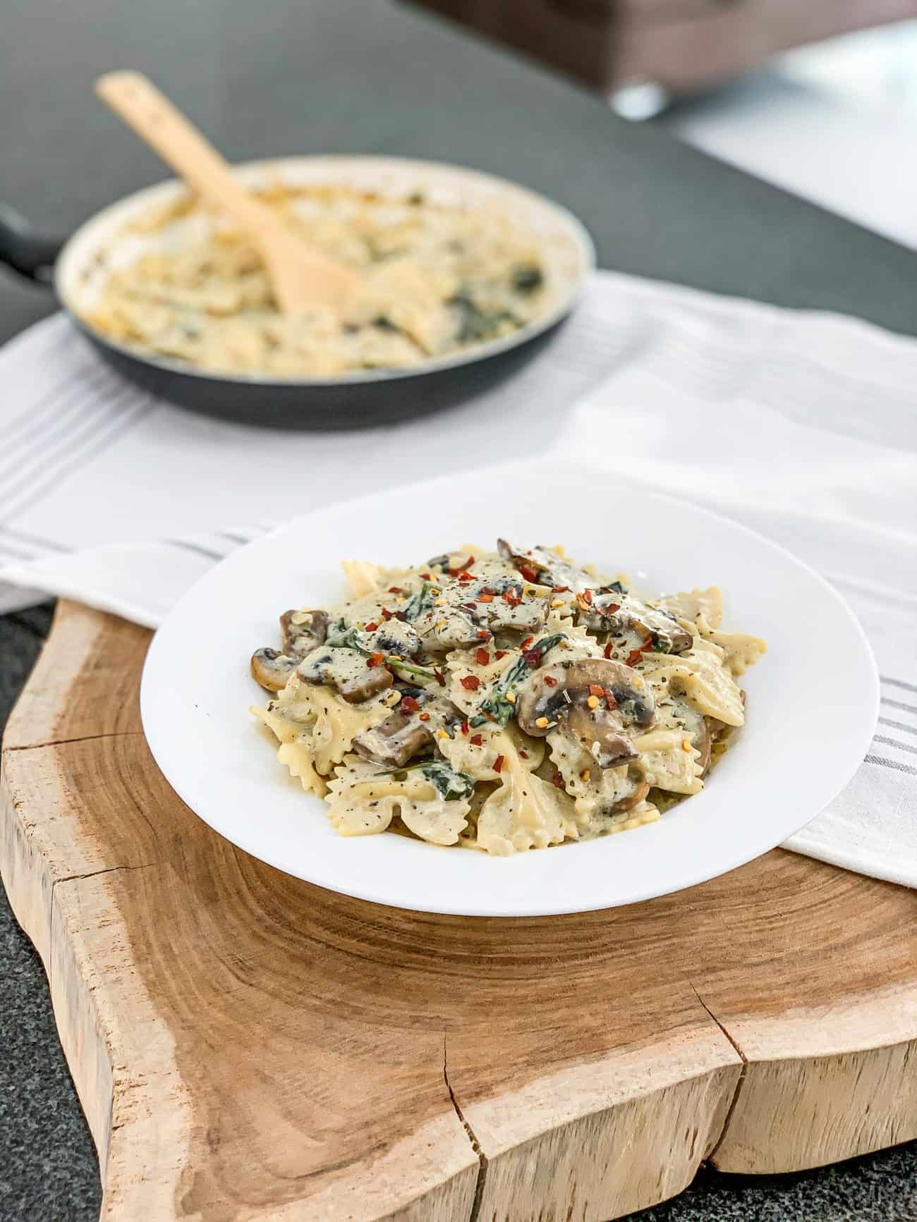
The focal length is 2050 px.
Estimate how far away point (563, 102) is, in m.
1.51
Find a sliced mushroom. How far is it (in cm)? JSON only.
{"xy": [577, 711], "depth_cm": 72.8}
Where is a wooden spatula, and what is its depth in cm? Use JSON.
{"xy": [230, 194], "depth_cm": 116.7}
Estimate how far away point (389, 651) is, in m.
0.76
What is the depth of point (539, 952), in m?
0.74
